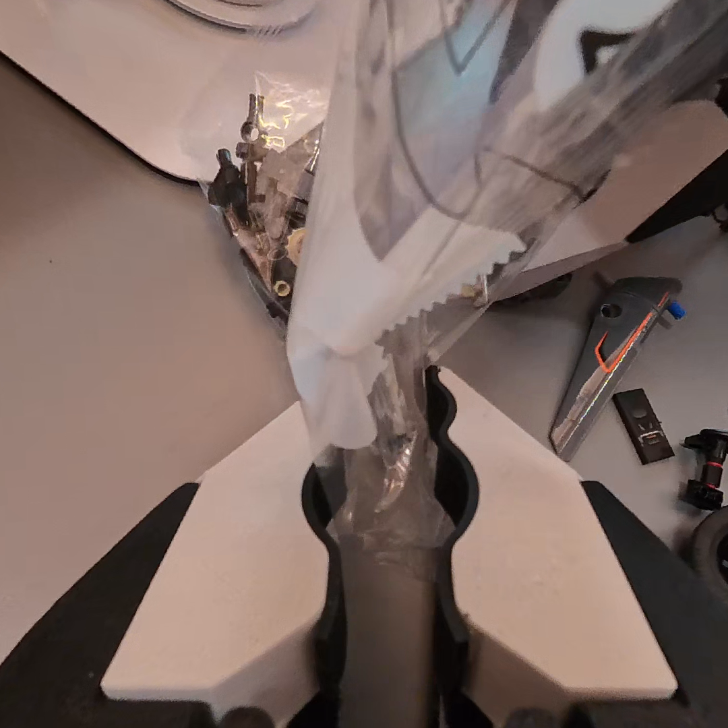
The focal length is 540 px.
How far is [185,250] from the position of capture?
0.676 ft

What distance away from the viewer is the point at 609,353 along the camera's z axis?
0.740 feet

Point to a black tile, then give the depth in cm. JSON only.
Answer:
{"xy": [643, 425], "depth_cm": 22.0}

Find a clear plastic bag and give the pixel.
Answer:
(447, 99)

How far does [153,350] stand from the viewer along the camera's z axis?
0.18 meters

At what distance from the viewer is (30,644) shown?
0.07 metres

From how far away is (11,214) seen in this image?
0.637 ft

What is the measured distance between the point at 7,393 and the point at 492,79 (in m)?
0.16

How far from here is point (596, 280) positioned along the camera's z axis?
0.26 m

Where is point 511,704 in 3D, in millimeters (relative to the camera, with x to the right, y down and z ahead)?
(19, 43, 62)

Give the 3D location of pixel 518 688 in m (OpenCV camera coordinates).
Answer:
(0.019, 0.039, 0.060)

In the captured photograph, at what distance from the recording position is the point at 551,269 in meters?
0.20

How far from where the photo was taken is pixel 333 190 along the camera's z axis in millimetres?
69
